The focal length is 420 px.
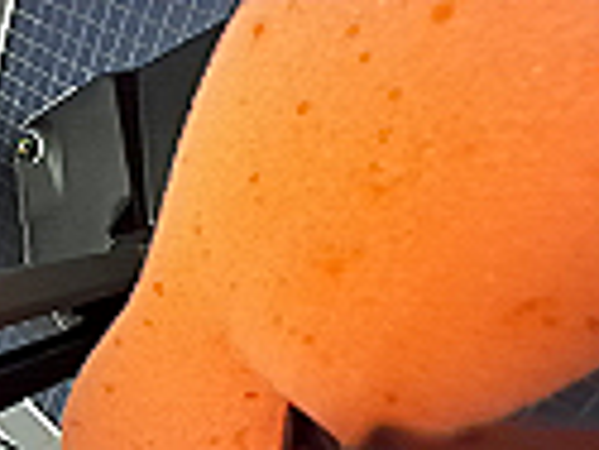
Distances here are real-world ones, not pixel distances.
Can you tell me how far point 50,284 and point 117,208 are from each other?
311 millimetres

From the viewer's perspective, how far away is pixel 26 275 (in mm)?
233

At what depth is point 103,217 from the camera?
1.801 feet

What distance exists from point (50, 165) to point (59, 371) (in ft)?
1.463

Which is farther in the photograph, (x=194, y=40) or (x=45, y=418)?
(x=45, y=418)

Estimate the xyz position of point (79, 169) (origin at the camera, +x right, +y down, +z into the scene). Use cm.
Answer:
(-31.7, -8.0, 57.1)

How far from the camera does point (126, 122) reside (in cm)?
55.6

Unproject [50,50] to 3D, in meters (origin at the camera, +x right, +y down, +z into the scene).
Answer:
(-0.596, -0.421, 0.942)

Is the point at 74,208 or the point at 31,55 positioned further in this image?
the point at 31,55

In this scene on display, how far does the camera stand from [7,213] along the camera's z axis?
3.436ft

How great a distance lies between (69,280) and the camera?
25.5 centimetres

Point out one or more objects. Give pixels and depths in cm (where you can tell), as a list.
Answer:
- sponge (400, 203)
- dark blue floor (88, 35): 89.9 cm

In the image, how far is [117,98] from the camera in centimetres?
55.3

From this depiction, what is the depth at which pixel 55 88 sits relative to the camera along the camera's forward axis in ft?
3.112

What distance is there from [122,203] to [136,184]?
33 mm

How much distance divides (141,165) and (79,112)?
128mm

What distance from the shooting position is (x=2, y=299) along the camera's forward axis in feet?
0.718
